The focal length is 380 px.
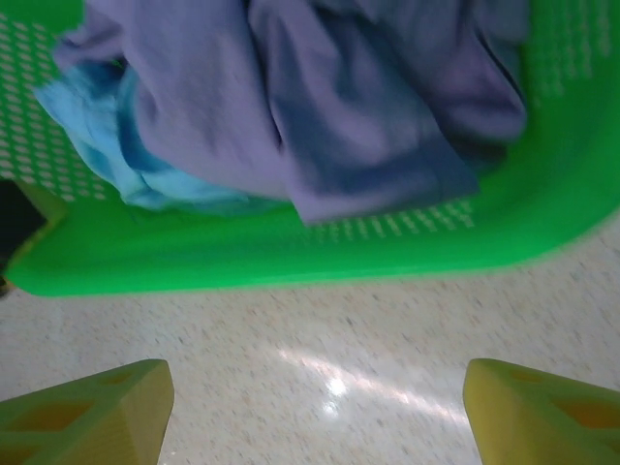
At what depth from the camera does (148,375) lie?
0.082 meters

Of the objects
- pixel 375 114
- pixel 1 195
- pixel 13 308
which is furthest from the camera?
pixel 13 308

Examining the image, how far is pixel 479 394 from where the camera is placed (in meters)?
0.086

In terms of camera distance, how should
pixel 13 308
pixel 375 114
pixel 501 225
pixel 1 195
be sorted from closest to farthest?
1. pixel 501 225
2. pixel 375 114
3. pixel 1 195
4. pixel 13 308

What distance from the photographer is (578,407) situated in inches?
2.75

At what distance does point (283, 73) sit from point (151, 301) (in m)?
0.253

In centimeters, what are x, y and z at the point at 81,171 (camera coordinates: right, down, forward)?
(-17.8, -5.0, 29.1)

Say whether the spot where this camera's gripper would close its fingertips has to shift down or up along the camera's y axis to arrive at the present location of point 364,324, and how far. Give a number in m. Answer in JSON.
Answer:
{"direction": "down", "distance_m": 0.025}

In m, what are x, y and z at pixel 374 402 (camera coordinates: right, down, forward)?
(0.044, 0.115, 0.262)

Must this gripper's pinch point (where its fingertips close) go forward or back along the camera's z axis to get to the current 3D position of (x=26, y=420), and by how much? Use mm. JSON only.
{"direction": "back", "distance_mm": 26}

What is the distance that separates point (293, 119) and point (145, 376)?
11.5 centimetres

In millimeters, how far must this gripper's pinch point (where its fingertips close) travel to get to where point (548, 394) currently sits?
49

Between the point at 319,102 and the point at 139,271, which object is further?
the point at 139,271

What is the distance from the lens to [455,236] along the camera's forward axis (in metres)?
0.141

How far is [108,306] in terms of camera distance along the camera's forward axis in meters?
0.355

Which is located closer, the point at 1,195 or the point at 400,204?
the point at 400,204

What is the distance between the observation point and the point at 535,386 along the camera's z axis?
7.3 cm

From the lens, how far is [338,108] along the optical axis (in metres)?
0.158

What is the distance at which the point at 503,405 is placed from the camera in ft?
0.247

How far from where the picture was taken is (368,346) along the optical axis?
10.21 inches

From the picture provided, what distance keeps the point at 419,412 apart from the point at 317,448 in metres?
0.087

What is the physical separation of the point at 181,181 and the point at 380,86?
123mm

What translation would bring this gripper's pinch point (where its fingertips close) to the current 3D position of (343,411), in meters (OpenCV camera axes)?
(0.022, 0.092, 0.180)

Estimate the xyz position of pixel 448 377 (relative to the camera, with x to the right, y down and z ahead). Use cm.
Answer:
(8.7, 9.0, 24.1)

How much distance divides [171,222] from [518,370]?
253mm

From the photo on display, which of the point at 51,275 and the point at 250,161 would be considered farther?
the point at 51,275
